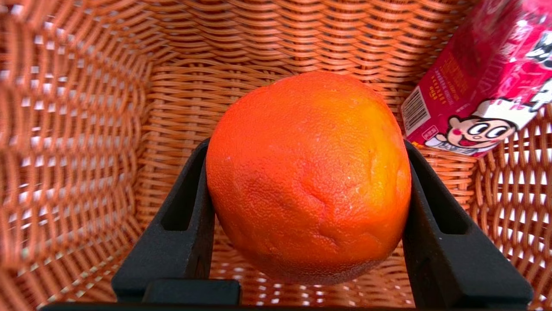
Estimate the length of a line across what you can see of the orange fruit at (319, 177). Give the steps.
True size: about 6.3 cm
Opposite edges: (215, 208), (406, 153)
Apparent size = sqrt((406 - 215)^2 + (208 - 153)^2) = 199 px
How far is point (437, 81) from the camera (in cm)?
15.1
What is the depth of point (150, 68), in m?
0.180
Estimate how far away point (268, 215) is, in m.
0.079
